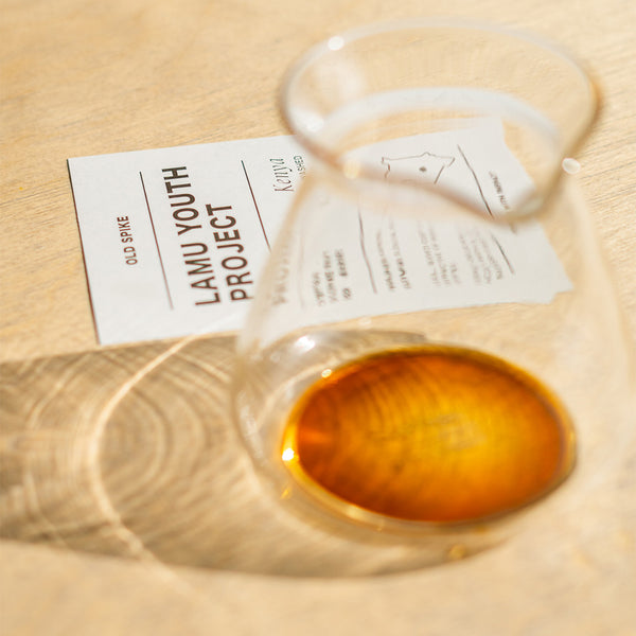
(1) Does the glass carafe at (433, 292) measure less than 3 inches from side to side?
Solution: no
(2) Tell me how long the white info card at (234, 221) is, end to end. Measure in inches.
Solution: 5.4 inches
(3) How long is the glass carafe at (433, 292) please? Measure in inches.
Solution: 5.2 inches
